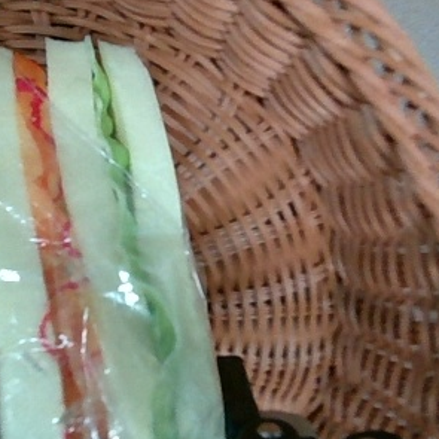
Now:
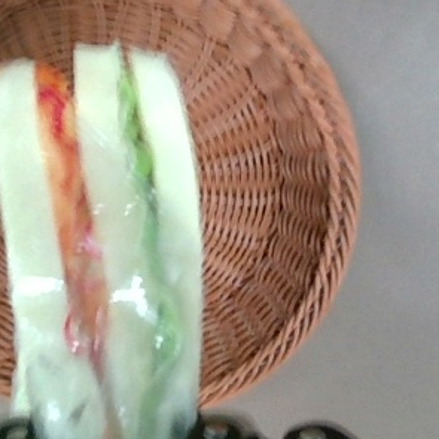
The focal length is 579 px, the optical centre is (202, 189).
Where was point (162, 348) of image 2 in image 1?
moved
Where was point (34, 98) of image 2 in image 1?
moved
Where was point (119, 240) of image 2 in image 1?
moved
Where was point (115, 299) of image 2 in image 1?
moved
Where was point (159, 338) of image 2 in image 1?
moved
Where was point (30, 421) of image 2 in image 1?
on the gripper
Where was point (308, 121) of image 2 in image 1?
[418, 244]
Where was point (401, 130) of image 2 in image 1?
out of view
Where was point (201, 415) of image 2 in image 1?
on the gripper
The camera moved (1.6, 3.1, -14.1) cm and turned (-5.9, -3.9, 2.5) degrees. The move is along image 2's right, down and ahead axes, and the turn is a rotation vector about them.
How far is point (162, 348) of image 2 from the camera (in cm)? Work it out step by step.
Same point in image 1: it moved, so can't triangulate
Depth by eye ≈ 13.3 cm
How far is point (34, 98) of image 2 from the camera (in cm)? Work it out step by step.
Same point in image 1: it moved, so can't triangulate
Depth by eye ≈ 15.3 cm
